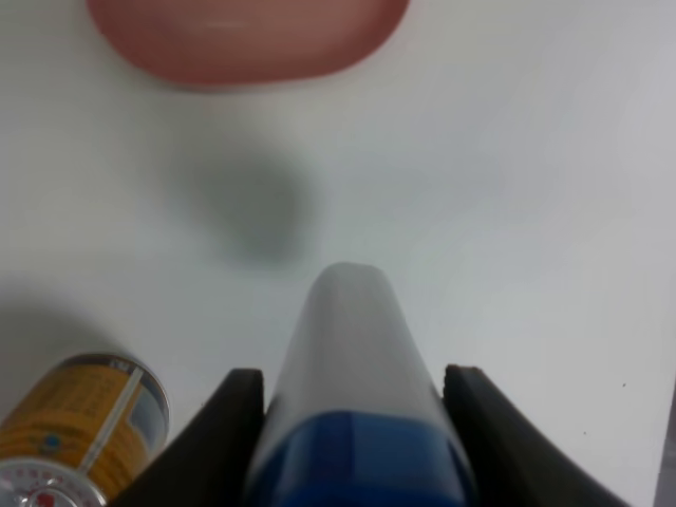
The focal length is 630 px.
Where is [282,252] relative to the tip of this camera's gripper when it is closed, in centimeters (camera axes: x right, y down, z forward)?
(-3.0, -3.3, 17.7)

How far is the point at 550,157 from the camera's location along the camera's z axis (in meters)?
0.30

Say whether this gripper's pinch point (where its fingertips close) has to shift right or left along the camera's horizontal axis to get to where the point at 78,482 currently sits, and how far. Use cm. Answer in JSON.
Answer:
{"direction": "left", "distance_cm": 9.1}

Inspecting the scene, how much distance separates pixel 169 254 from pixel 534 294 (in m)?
0.17

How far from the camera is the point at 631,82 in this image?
0.29 m

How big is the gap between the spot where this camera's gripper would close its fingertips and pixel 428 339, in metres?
0.20

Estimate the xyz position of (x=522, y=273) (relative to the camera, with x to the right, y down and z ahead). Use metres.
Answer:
(0.090, 0.008, 0.308)

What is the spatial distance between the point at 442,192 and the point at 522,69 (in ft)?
0.21

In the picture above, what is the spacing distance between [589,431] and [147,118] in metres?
0.26

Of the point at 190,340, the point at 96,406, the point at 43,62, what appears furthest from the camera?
the point at 190,340

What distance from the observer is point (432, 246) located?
30.2cm

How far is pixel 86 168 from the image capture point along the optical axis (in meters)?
0.28

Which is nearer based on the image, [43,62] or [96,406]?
[96,406]

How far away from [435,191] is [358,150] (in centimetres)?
4.1

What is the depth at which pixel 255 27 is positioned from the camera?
272 mm

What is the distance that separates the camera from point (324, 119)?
286 mm

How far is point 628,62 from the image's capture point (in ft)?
0.96

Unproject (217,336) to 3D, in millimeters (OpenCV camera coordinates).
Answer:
(-56, 37, 301)

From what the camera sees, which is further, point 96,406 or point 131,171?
point 131,171

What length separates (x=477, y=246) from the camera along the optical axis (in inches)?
11.96

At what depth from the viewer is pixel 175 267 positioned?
11.55 inches

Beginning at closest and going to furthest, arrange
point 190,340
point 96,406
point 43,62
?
point 96,406, point 43,62, point 190,340

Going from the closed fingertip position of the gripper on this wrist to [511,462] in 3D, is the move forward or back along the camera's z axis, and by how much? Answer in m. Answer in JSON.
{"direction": "back", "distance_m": 0.033}

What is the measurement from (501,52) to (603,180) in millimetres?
78

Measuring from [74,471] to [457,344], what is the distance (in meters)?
0.18

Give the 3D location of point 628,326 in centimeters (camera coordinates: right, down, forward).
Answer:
(14.5, 3.4, 31.8)
